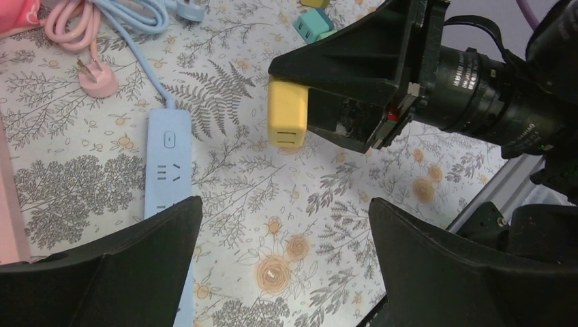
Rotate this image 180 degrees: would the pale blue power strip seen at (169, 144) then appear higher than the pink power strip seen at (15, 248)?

No.

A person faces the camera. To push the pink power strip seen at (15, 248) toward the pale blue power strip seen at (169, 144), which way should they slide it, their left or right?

Left.

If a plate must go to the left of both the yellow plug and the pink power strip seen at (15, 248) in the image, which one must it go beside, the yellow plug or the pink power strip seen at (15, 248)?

The pink power strip.

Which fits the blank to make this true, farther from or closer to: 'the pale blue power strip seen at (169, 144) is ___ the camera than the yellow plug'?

Farther from.

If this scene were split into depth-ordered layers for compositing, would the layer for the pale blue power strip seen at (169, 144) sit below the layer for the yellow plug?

Yes.

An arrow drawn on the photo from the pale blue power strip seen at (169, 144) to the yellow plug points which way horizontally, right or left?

Right.

